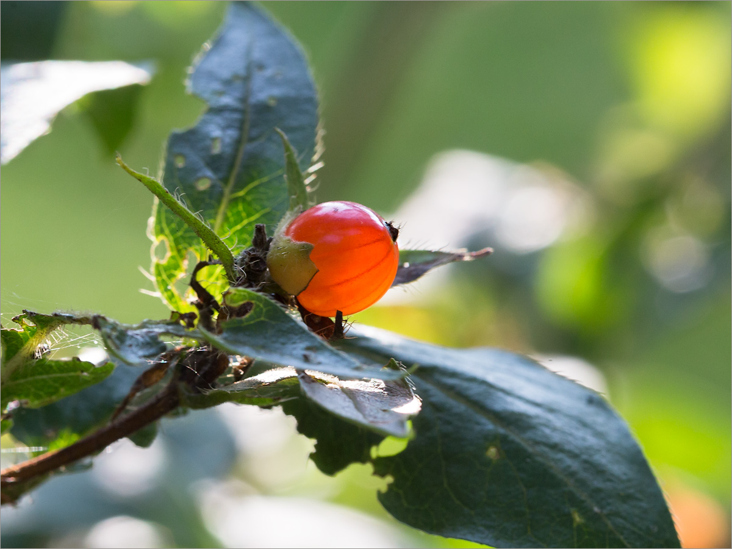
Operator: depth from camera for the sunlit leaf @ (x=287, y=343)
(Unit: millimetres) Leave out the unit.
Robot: 76
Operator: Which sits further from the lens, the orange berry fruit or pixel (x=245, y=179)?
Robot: pixel (x=245, y=179)
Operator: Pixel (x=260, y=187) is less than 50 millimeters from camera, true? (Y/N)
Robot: N.
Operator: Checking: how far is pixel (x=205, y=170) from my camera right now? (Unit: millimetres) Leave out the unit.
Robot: 105
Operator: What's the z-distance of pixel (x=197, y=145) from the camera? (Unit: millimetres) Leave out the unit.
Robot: 107
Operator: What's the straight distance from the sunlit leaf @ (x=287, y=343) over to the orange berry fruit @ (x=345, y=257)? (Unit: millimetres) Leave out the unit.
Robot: 12
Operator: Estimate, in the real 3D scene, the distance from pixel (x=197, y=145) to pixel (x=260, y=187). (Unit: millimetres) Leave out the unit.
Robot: 9
